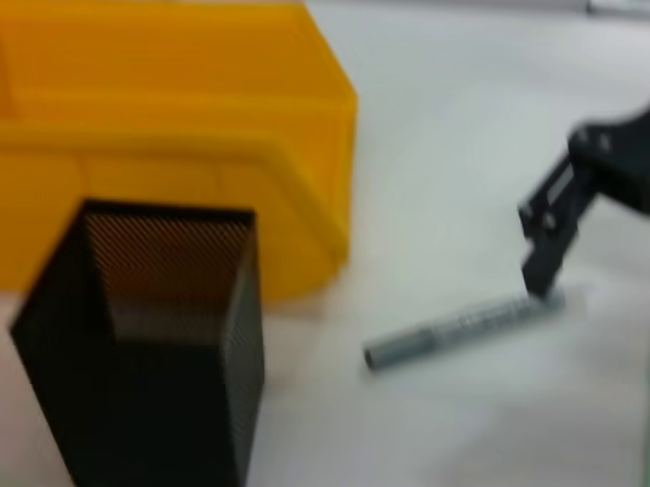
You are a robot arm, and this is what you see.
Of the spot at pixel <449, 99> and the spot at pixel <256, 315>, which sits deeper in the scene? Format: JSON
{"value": "spot at pixel <449, 99>"}
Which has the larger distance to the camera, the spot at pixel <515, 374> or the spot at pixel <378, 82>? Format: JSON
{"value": "spot at pixel <378, 82>"}
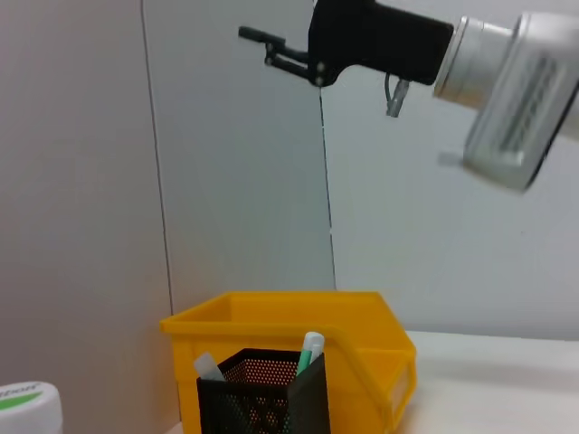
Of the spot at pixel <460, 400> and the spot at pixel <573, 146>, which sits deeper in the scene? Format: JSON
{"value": "spot at pixel <573, 146>"}
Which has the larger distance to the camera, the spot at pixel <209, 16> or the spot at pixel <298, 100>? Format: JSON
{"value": "spot at pixel <298, 100>"}
